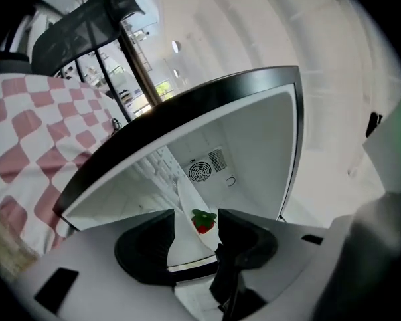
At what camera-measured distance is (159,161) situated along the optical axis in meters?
0.17

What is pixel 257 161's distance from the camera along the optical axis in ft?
0.70

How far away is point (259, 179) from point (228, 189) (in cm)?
19.0

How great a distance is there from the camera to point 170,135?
7.1 cm

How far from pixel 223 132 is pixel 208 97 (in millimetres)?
243

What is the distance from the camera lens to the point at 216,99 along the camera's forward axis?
0.07 metres

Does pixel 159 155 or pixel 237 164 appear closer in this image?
pixel 159 155

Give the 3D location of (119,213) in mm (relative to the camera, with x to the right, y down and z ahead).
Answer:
(-226, 146, 211)

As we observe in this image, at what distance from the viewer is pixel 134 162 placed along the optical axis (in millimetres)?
73

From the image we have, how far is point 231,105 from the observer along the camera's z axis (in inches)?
2.77

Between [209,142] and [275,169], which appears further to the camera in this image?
[209,142]

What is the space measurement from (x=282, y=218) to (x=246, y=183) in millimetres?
172

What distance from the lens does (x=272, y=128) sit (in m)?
0.13

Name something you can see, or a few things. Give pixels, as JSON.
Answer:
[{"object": "plate", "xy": [207, 239]}]

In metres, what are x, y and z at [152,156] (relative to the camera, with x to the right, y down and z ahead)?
(-0.076, -0.007, 0.152)

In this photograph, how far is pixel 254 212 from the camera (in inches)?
11.82

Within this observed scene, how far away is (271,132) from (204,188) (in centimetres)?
30.3

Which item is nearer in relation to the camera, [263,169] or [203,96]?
[203,96]
